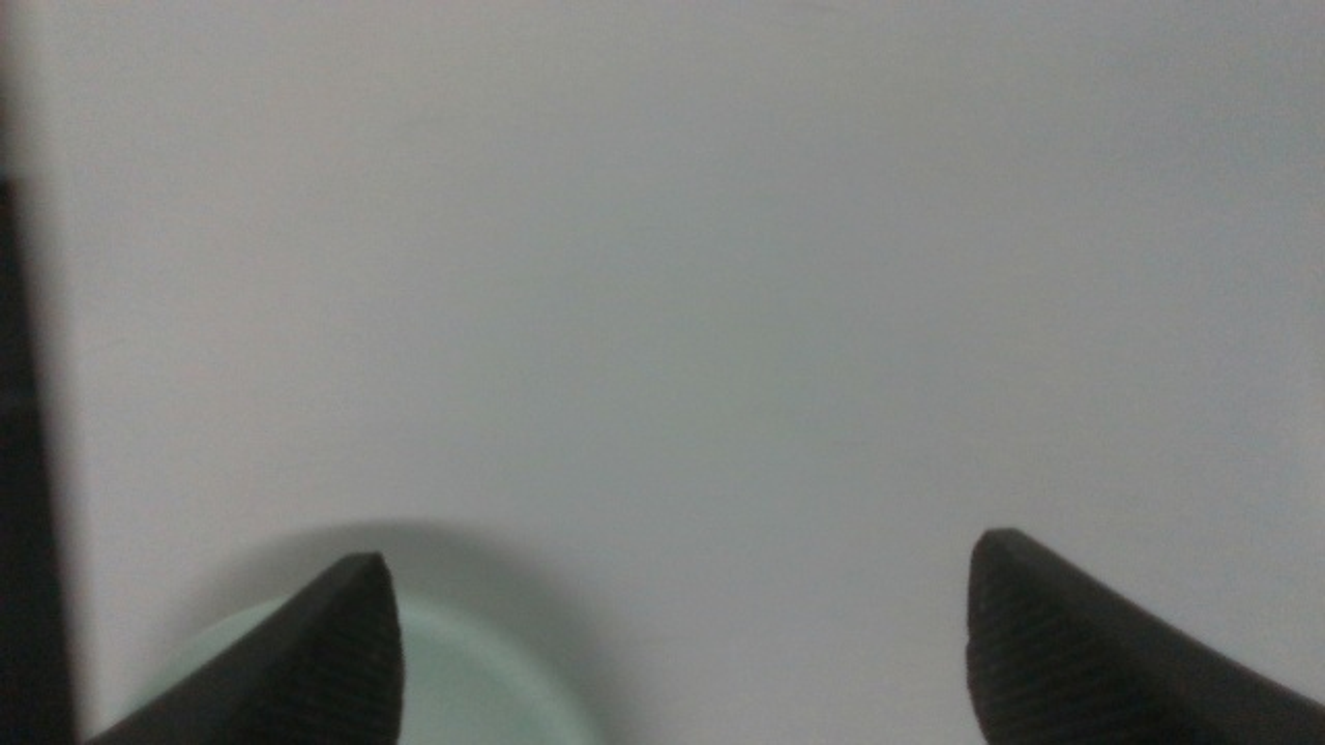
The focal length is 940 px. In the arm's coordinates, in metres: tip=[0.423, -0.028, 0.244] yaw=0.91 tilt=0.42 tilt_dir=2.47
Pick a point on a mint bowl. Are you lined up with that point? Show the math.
Mint bowl: pixel (446, 673)
Spot straight below the gripper: (676, 492)
Gap right in the image: about -0.082 m
Gap up in the image: about -0.061 m
Image right, in the arm's axes = (cos(yaw), sin(yaw)) = (cos(0.91), sin(0.91)) = (0.614, 0.790)
Image up, in the arm's axes = (-sin(yaw), cos(yaw)) = (-0.790, 0.614)
Move = gap right * image right + gap up * image up = -0.082 * (0.614, 0.790) + (-0.061) * (-0.790, 0.614) = (-0.002, -0.102) m
Goal = tip + move = (0.423, -0.028) + (-0.002, -0.102) = (0.421, -0.130) m
Distance to move = sqrt((-0.002)^2 + (-0.102)^2) = 0.102 m
Lined up (within 0.02 m)? 0.102 >= 0.02, so no
